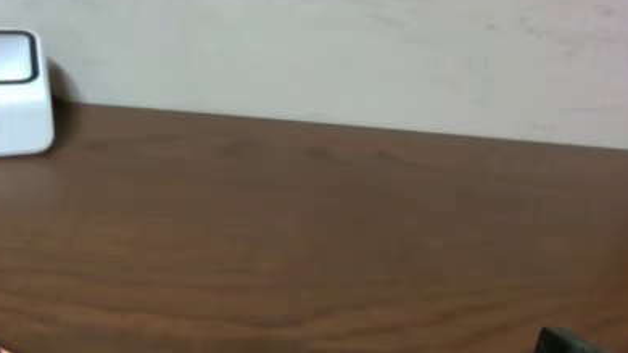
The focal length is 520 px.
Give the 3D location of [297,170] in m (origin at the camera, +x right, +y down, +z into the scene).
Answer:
(-0.018, -0.006, 0.509)

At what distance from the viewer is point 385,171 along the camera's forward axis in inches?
20.99

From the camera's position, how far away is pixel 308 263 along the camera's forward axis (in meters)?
0.385

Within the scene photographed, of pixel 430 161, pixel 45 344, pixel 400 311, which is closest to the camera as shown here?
pixel 45 344

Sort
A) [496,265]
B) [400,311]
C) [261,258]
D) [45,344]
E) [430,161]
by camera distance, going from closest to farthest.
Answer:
[45,344]
[400,311]
[261,258]
[496,265]
[430,161]

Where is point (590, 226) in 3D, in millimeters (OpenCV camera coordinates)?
(248, 46, 499)

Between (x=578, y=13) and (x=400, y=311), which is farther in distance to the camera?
(x=578, y=13)

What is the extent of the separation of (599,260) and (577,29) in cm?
27.0

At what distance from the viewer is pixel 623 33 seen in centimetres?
59.9

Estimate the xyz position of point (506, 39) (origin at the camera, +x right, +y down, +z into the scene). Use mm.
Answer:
(205, -147, 589)

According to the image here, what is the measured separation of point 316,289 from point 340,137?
0.259 metres

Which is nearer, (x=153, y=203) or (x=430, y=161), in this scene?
(x=153, y=203)

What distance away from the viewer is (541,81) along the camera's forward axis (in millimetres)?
617

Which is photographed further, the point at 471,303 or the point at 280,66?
the point at 280,66

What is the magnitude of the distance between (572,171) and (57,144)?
540mm

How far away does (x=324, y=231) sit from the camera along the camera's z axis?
42.4cm

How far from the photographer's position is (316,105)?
0.605 metres

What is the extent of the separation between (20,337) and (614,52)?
63.5cm

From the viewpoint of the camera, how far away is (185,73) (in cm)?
57.0

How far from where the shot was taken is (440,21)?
57.1cm

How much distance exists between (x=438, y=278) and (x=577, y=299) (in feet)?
0.333

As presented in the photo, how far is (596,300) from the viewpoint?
0.402 metres

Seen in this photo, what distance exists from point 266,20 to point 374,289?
317 mm
